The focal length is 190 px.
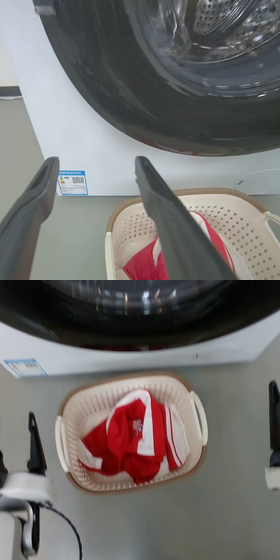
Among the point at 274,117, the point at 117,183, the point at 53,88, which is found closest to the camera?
the point at 53,88

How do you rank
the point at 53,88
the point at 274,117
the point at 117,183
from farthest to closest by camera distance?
the point at 117,183 → the point at 274,117 → the point at 53,88

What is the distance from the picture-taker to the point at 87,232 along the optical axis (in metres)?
0.430

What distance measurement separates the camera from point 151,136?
294mm

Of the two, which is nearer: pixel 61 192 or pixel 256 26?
pixel 256 26

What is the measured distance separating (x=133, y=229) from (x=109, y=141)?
19.1 centimetres

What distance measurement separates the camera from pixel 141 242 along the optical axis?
412 mm

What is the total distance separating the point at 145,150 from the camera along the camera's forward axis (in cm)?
36.2

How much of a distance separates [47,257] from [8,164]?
315 millimetres

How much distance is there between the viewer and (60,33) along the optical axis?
0.173 metres

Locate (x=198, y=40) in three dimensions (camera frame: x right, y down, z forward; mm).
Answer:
(76, -132, 266)

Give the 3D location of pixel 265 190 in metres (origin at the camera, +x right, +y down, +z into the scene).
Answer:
(0.303, 0.123, 0.530)

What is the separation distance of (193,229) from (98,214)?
444mm

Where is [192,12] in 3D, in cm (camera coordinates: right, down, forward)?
(6.5, -15.7, 24.3)

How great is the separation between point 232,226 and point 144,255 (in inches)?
7.37

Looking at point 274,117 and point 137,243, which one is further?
point 137,243

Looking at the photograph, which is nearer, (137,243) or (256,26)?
(256,26)

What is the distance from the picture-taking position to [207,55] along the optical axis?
0.911 feet

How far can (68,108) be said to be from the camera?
271 millimetres

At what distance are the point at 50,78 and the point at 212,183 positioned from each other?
0.408m

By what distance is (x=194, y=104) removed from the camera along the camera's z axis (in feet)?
0.917

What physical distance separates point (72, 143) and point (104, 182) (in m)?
0.145

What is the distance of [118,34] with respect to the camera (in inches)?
7.95
